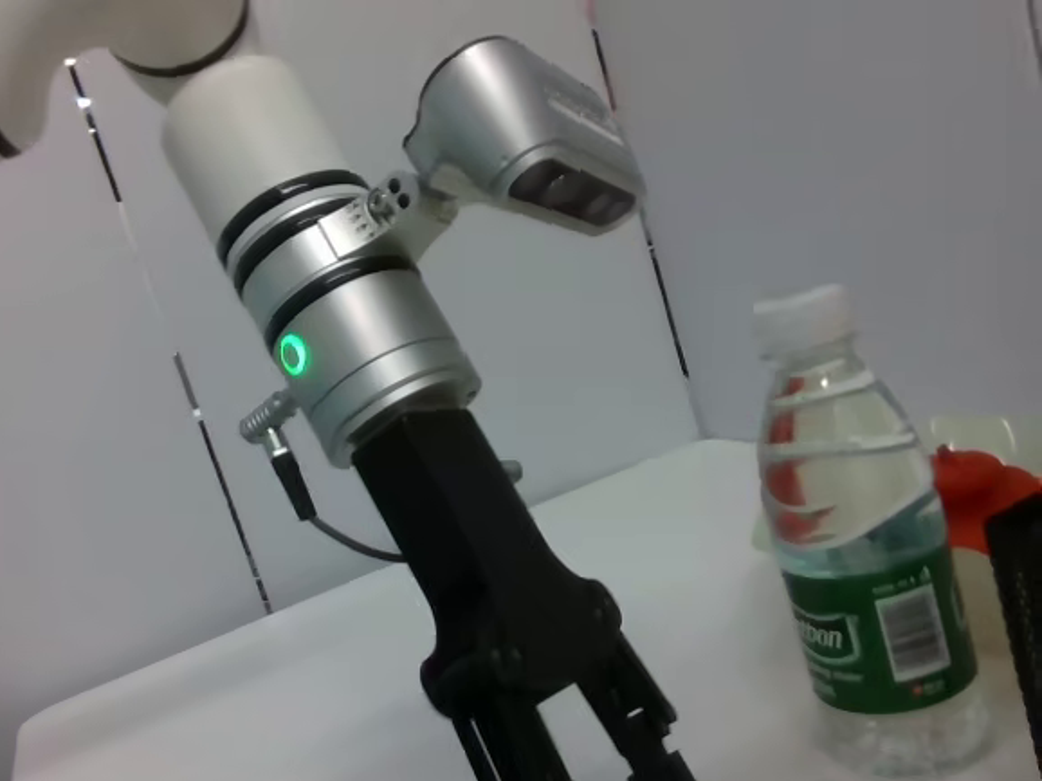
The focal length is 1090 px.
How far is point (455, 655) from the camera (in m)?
0.343
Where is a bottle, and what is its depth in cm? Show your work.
Pixel: (855, 518)
Endpoints: (801, 294), (917, 774)
Span in pixels = √((917 − 801)² + (774 − 294)²) = 494 px
Physical span ≈ 17.8 cm
Depth = focal length × physical span / span in pixels = 1090 × 17.8 / 494 = 39.3 cm
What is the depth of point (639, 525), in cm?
78.6
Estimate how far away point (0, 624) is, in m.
0.824
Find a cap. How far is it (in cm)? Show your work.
Pixel: (792, 323)
Endpoints: (797, 294), (809, 346)
Span in pixels = √((809 − 797)² + (346 − 294)²) = 53 px
Physical span ≈ 1.9 cm
Depth = focal length × physical span / span in pixels = 1090 × 1.9 / 53 = 39.1 cm
